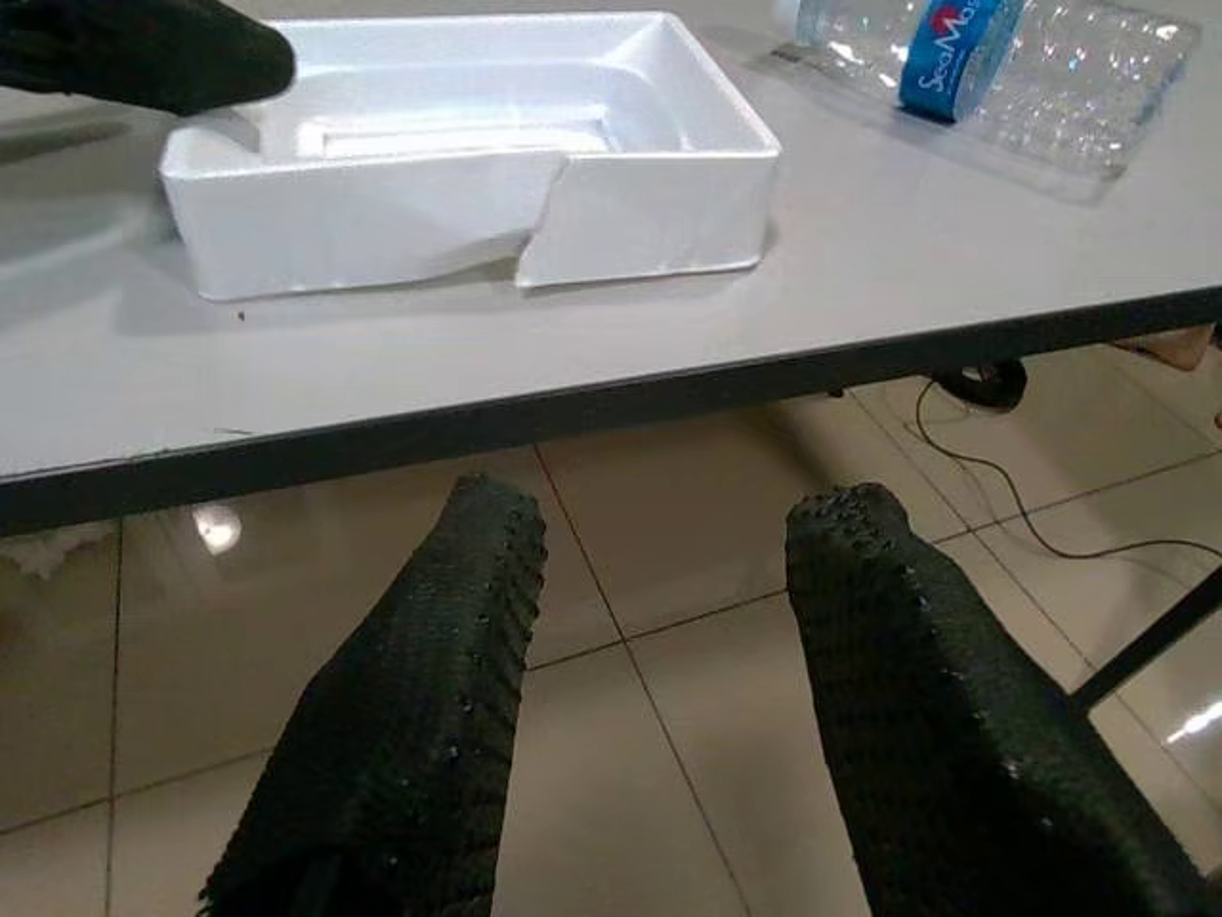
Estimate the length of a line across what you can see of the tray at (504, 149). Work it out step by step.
Actual size ≈ 15.5 cm
Edge pixels: (159, 166), (777, 137)
Size in the image = √((777 - 159)² + (166 - 137)²) = 619 px
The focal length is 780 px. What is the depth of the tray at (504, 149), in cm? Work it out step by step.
Depth = focal length · actual size / size in the image = 780 · 15.5 / 619 = 19.5 cm
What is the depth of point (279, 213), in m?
0.184
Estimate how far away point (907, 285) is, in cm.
22.1
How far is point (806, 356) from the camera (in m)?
0.199
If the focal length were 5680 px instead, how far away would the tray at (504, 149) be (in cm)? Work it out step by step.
Depth = focal length · actual size / size in the image = 5680 · 15.5 / 619 = 142.2 cm
